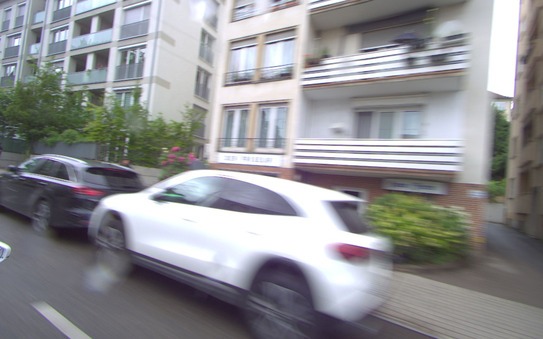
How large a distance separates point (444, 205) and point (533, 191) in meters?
10.5

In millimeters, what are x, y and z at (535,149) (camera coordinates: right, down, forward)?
(14294, -1445, 15173)

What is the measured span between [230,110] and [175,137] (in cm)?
720

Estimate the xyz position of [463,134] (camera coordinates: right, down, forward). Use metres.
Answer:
(5.80, -1.24, 8.49)

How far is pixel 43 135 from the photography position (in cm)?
1656

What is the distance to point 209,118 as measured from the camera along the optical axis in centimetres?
2238

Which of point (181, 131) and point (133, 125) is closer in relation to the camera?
point (133, 125)

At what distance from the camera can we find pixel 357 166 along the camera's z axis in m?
8.96

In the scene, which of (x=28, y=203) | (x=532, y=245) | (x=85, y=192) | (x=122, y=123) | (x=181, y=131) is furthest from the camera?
(x=181, y=131)

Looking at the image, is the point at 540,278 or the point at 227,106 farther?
the point at 227,106

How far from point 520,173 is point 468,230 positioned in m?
15.9

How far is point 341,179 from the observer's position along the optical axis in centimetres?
1023

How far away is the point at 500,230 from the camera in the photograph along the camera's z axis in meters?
16.4

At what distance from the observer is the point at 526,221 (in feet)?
51.6

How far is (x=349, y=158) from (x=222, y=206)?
669 cm

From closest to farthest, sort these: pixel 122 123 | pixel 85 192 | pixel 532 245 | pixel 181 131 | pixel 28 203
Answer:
pixel 85 192, pixel 28 203, pixel 532 245, pixel 122 123, pixel 181 131

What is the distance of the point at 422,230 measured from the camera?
5831 mm

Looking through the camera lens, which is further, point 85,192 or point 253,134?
point 253,134

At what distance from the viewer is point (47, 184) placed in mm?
5244

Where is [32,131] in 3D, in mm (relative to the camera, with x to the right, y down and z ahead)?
(-13936, -2523, 16160)

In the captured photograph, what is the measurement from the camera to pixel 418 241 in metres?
6.01

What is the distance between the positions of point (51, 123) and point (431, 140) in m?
21.1

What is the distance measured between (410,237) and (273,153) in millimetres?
6004
